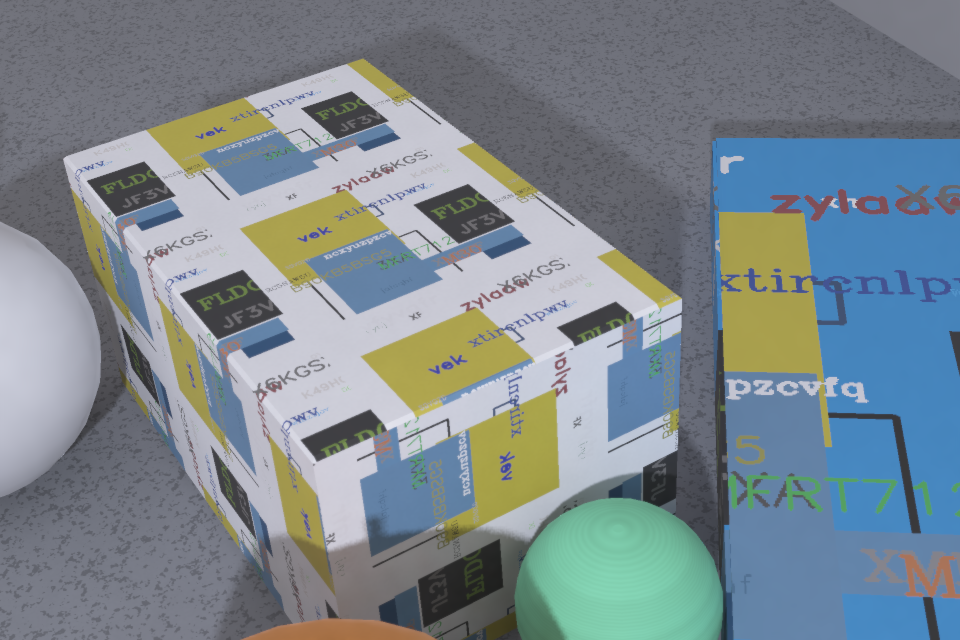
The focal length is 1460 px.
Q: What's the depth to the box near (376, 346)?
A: Close to 27.1 cm.
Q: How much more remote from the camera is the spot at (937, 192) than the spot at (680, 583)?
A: About 12.0 cm.
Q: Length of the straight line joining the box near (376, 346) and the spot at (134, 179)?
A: Roughly 8.7 cm in a straight line.
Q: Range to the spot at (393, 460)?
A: Somewhere near 25.8 cm.
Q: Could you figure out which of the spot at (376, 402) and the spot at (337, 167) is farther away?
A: The spot at (337, 167), I'd say.
